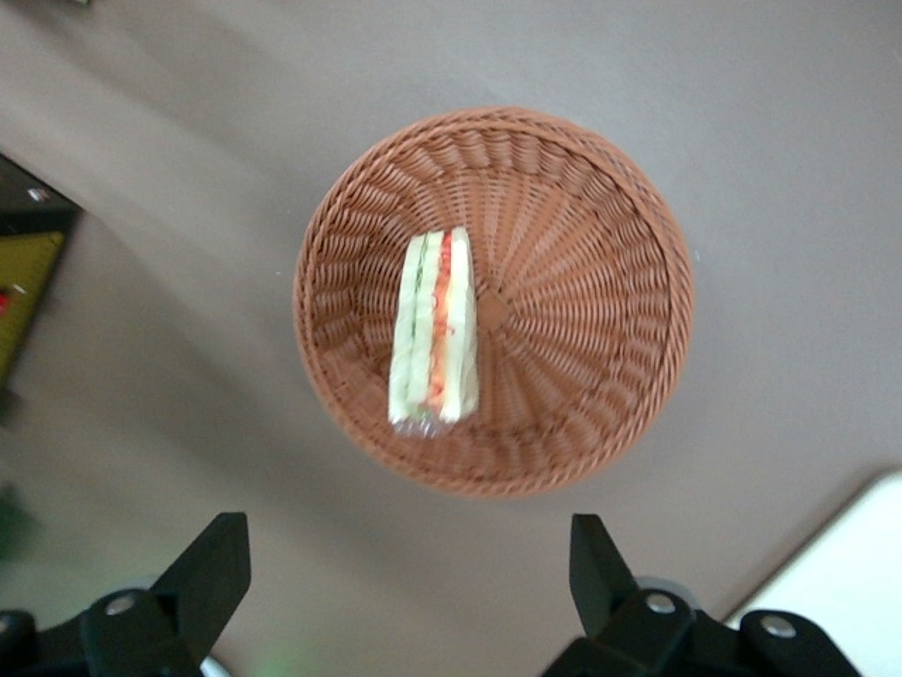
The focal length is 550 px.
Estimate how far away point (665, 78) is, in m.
0.397
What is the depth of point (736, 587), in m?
0.507
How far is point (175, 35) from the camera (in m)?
0.422
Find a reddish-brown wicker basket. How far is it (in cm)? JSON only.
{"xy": [581, 261], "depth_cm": 42.5}
